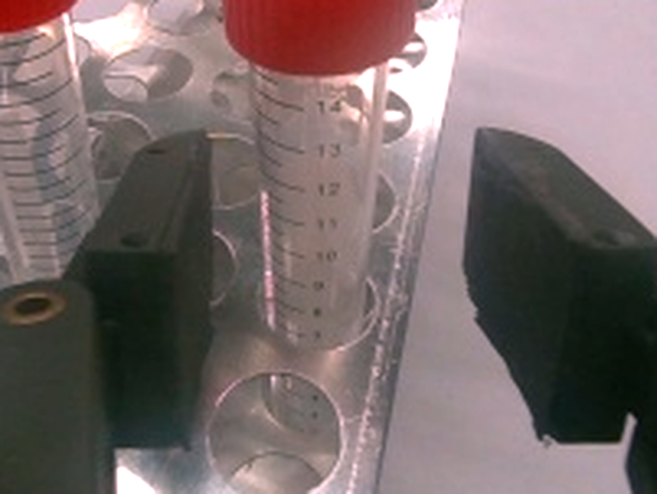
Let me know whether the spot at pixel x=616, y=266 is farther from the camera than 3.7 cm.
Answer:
Yes.
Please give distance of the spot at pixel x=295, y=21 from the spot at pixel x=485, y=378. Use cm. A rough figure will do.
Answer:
14 cm.
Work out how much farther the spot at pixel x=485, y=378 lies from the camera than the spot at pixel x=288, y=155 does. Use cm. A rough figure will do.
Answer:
11 cm.
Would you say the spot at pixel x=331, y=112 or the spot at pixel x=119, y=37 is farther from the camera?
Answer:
The spot at pixel x=119, y=37.
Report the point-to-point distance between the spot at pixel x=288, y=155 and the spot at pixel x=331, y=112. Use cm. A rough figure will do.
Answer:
1 cm.
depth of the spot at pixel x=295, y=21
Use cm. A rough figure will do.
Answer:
7 cm.
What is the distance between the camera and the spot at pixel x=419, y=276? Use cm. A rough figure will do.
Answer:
21 cm.
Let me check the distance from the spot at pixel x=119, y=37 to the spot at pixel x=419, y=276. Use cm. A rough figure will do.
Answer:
11 cm.
